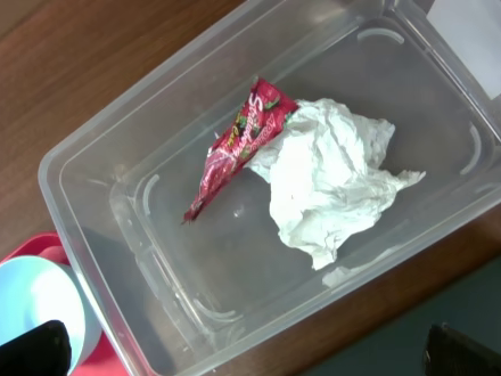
<question>would 10cm of forward travel leave the gripper short of the small red foil wrapper at pixel <257, 124>
1) No
2) Yes</question>
<answer>2) Yes</answer>
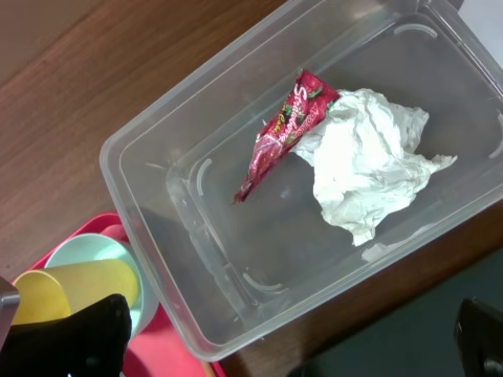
<question>would 10cm of forward travel leave the gripper short of the small red foil wrapper at pixel <312, 97>
1) Yes
2) No</question>
<answer>1) Yes</answer>
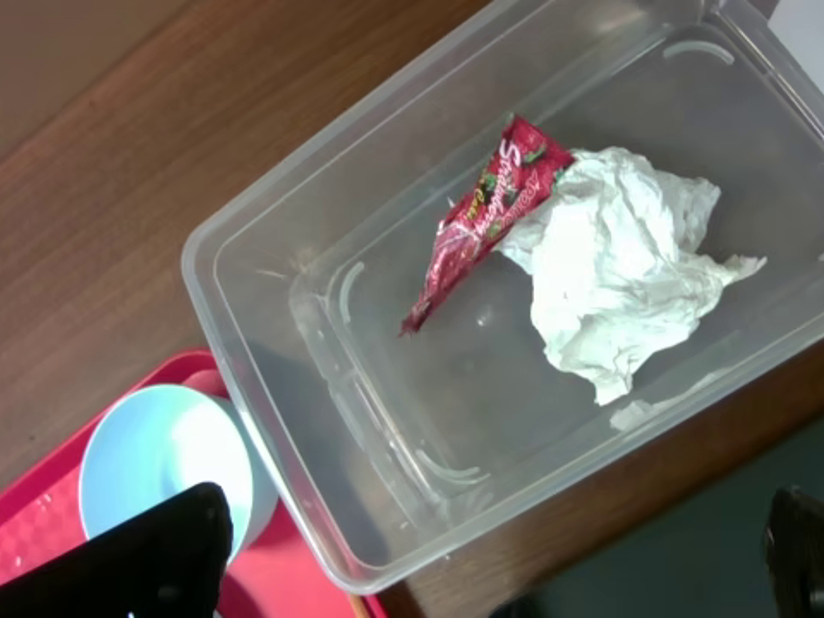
<question>would 30cm of forward travel leave the gripper short of the small red foil wrapper at pixel <514, 186>
1) No
2) Yes</question>
<answer>1) No</answer>
